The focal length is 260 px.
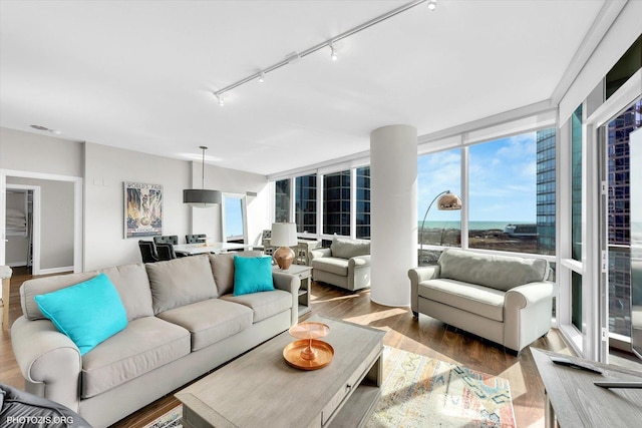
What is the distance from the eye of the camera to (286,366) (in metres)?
1.52

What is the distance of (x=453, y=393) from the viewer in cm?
192

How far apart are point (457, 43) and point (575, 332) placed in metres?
3.19

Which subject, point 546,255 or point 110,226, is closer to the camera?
point 546,255

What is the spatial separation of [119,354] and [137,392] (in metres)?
0.31

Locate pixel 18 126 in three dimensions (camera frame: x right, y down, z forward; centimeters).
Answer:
(-487, -141, 421)

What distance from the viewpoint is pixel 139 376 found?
1702 millimetres

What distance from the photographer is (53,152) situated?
15.5 ft

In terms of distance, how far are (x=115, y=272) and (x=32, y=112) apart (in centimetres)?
327

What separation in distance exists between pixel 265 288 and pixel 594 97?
355 cm

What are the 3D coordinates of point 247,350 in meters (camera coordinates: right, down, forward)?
(-0.69, 1.28, 2.46)

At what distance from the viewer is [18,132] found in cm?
438

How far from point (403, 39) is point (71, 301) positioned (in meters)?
3.01

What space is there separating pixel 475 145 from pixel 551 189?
1.13m

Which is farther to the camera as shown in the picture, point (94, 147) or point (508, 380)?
point (94, 147)

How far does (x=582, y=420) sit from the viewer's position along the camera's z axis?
0.92 meters

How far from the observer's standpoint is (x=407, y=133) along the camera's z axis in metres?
3.84

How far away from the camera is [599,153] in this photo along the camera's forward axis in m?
2.28

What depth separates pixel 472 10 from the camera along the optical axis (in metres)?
1.77

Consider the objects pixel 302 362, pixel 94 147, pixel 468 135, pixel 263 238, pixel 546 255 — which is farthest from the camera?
pixel 263 238

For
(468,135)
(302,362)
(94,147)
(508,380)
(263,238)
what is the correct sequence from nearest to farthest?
1. (302,362)
2. (508,380)
3. (468,135)
4. (94,147)
5. (263,238)

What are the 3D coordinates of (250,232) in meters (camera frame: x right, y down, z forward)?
(-2.08, 0.53, 7.68)

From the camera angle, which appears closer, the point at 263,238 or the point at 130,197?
the point at 130,197
